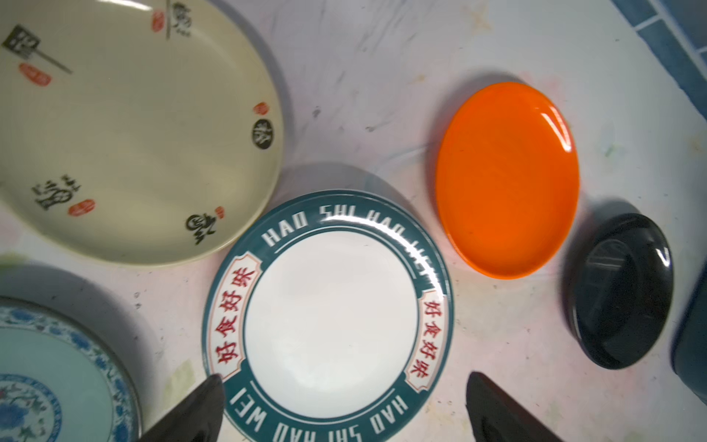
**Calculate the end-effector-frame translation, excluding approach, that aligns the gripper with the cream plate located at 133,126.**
12.9 cm left, 7.7 cm up

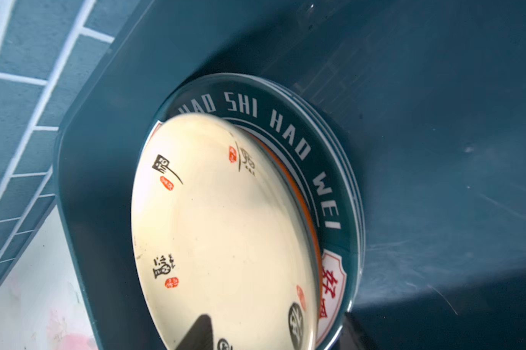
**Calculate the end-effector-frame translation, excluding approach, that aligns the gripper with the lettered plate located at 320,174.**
2.6 cm right, 2.9 cm up

